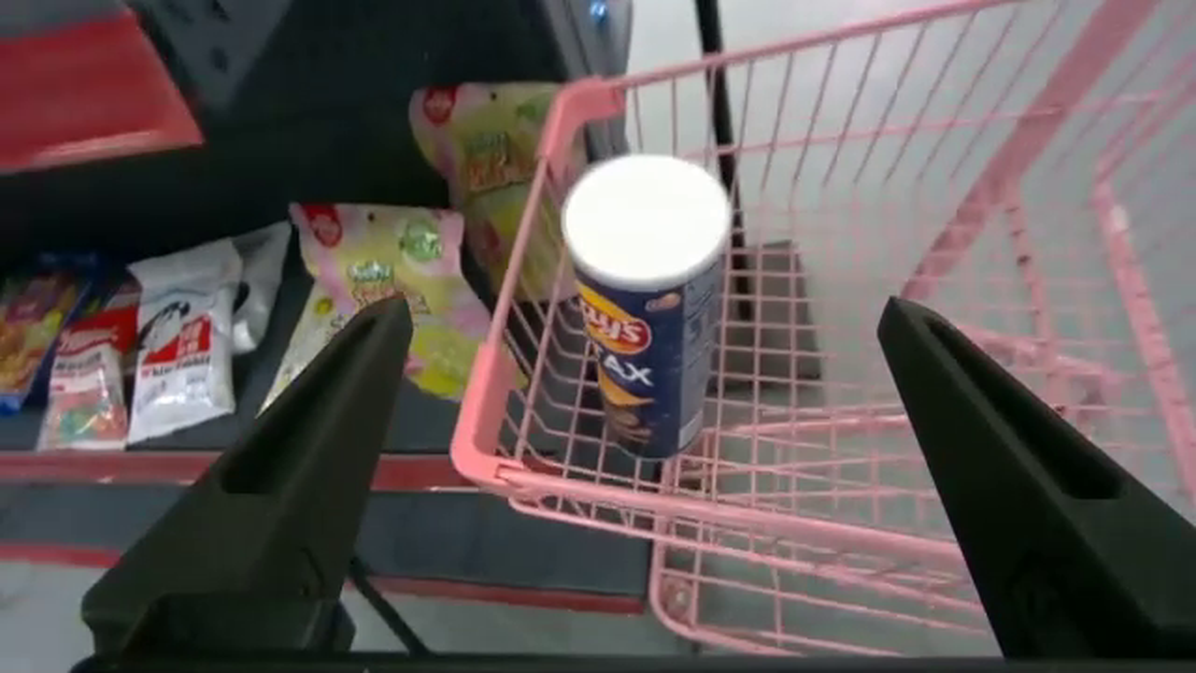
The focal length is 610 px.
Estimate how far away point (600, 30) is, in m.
0.67
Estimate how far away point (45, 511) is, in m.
1.16
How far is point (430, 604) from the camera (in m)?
0.99
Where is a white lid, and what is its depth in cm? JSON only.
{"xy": [645, 215], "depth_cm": 24.9}
